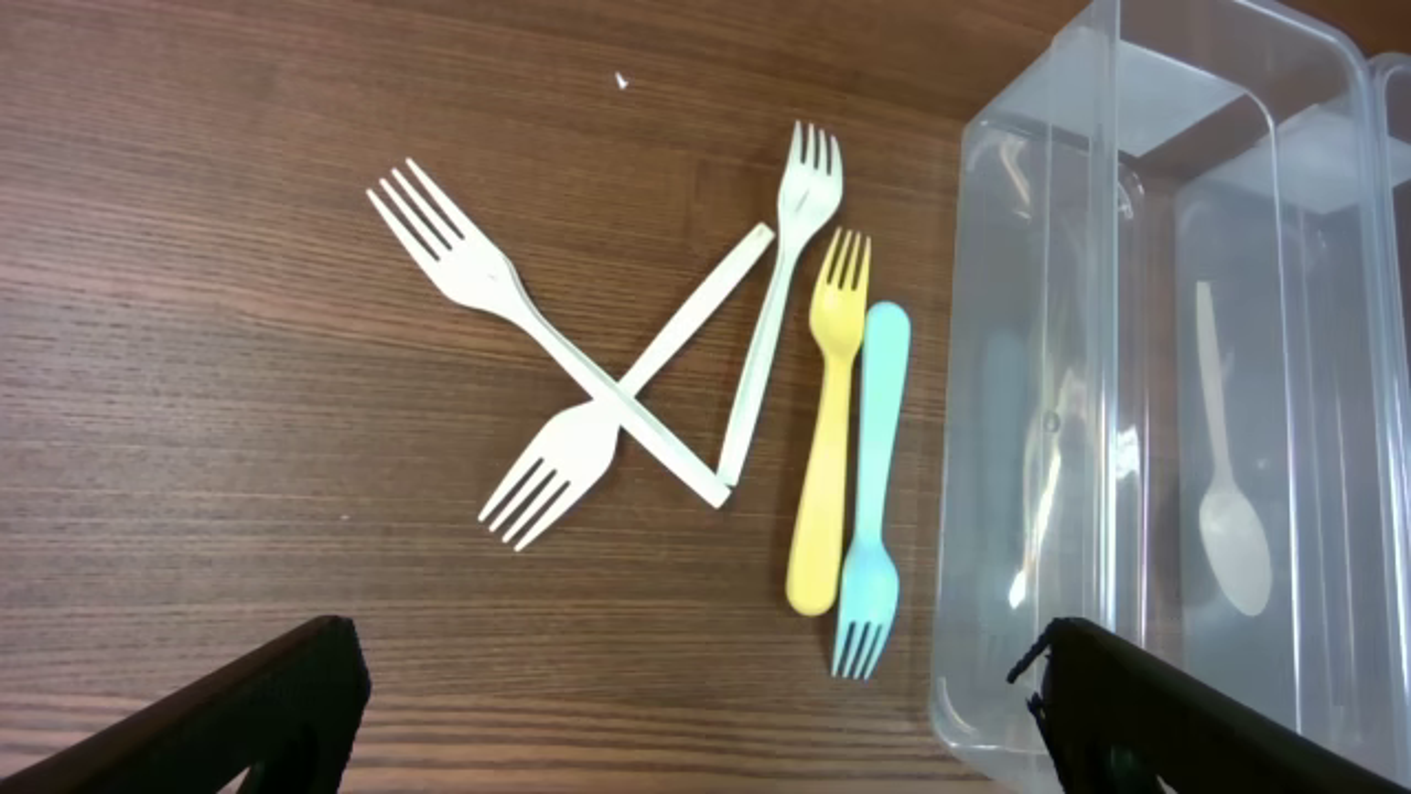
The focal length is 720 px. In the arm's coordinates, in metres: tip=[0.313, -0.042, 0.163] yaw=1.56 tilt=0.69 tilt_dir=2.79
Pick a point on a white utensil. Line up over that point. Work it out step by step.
White utensil: pixel (565, 459)
Spot straight below the gripper: (570, 576)
Offset right in the image: about -0.004 m
Offset up in the image: about 0.042 m
Image right, in the arm's axes = (cos(yaw), sin(yaw)) = (cos(1.56), sin(1.56)) = (0.011, 1.000)
Image up, in the arm's axes = (-sin(yaw), cos(yaw)) = (-1.000, 0.011)
Move = offset right * image right + offset up * image up = -0.004 * (0.011, 1.000) + 0.042 * (-1.000, 0.011) = (-0.042, -0.004) m
Target = tip + move = (0.313, -0.042) + (-0.042, -0.004) = (0.271, -0.046) m
Distance to move = sqrt((-0.042)^2 + (-0.004)^2) = 0.042 m
Lined up before moving (within 0.02 m)? 0.042 >= 0.02, so no
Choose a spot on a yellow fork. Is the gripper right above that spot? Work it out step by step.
Yellow fork: pixel (841, 290)
Spot straight below the gripper: (570, 576)
Offset right in the image: about 0.110 m
Offset up in the image: about 0.121 m
Image right, in the arm's axes = (cos(yaw), sin(yaw)) = (cos(1.56), sin(1.56)) = (0.011, 1.000)
Image up, in the arm's axes = (-sin(yaw), cos(yaw)) = (-1.000, 0.011)
Move = offset right * image right + offset up * image up = 0.110 * (0.011, 1.000) + 0.121 * (-1.000, 0.011) = (-0.120, 0.111) m
Target = tip + move = (0.313, -0.042) + (-0.120, 0.111) = (0.193, 0.069) m
Distance to move = sqrt((-0.120)^2 + 0.111^2) = 0.163 m
Lined up (within 0.02 m)? 0.163 >= 0.02, so no
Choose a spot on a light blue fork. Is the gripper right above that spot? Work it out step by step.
Light blue fork: pixel (869, 596)
Spot straight below the gripper: (570, 576)
Offset right in the image: about 0.118 m
Offset up in the image: about -0.007 m
Image right, in the arm's axes = (cos(yaw), sin(yaw)) = (cos(1.56), sin(1.56)) = (0.011, 1.000)
Image up, in the arm's axes = (-sin(yaw), cos(yaw)) = (-1.000, 0.011)
Move = offset right * image right + offset up * image up = 0.118 * (0.011, 1.000) + (-0.007) * (-1.000, 0.011) = (0.008, 0.118) m
Target = tip + move = (0.313, -0.042) + (0.008, 0.118) = (0.321, 0.076) m
Distance to move = sqrt(0.008^2 + 0.118^2) = 0.118 m
Lined up (within 0.02 m)? 0.118 >= 0.02, so no
